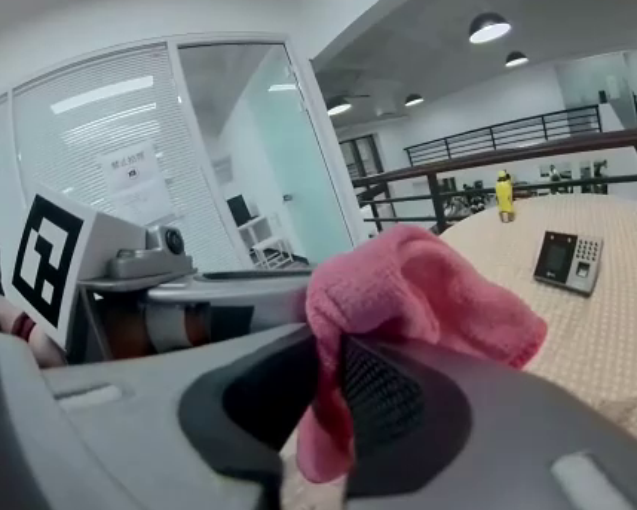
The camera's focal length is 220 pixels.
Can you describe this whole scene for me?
A gripper holds a pink cloth in a bright indoor space, beside a table with a light patterned top. A yellow object and a small device with a keypad and screen sit on the table. Behind are glass partitions with blinds, a dark railing and round ceiling lamps.

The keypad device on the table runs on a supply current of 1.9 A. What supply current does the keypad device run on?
1.9 A

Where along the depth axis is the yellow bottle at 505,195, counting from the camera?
0.75 meters

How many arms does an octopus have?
An octopus has eight arms.

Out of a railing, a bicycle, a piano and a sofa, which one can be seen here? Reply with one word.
Railing

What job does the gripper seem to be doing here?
Picking up or moving a cloth

